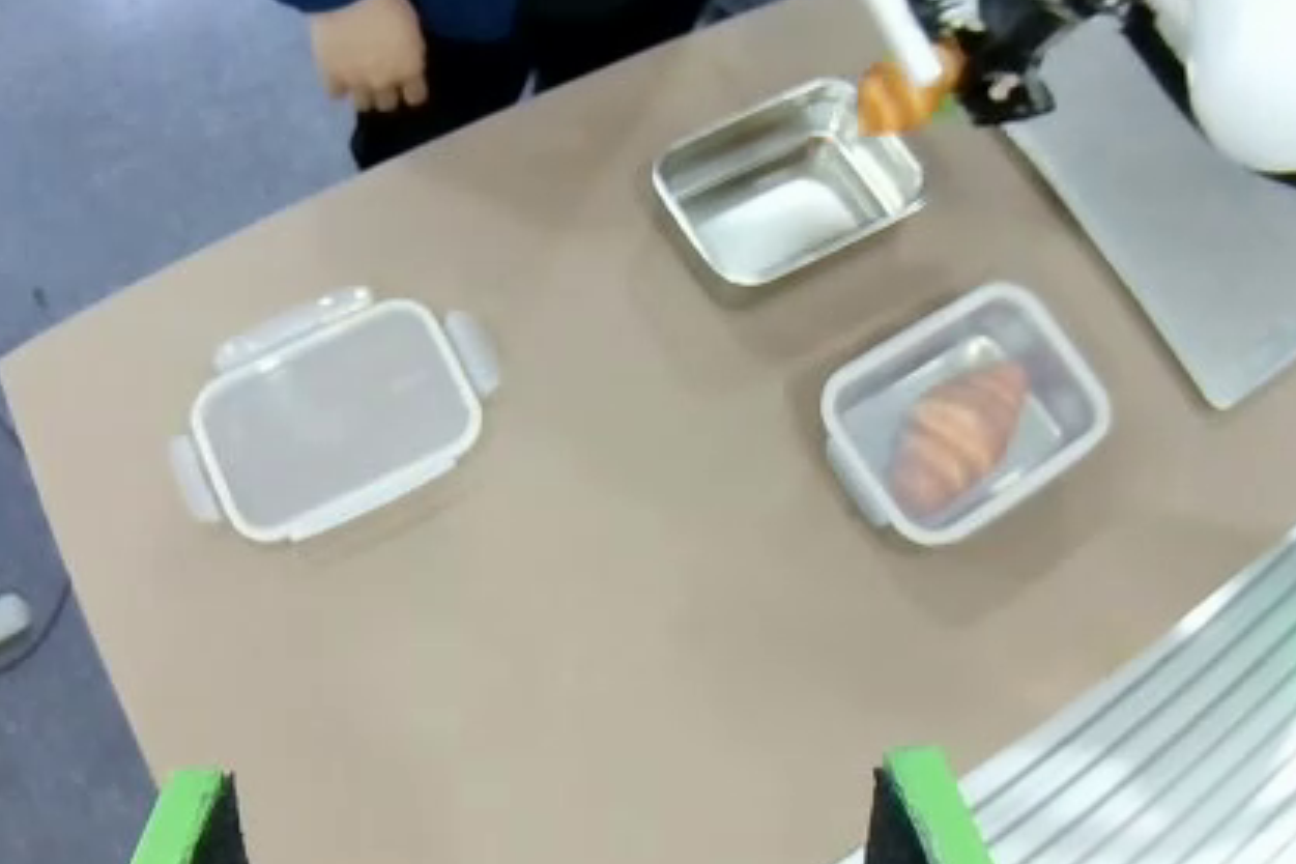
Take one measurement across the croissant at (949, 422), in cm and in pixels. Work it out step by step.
Real span ≈ 6.8 cm
Opposite edges: (923, 397), (994, 467)
Apparent span = √((994 - 923)² + (467 - 397)²) = 100 px
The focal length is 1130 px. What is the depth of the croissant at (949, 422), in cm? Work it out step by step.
Depth = focal length · real span / apparent span = 1130 · 6.8 / 100 = 76.8 cm
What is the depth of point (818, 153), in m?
0.85
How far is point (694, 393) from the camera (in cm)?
78.0
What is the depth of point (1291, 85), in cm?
45.0
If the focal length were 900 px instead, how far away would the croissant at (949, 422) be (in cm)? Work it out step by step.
Depth = focal length · real span / apparent span = 900 · 6.8 / 100 = 61.2 cm
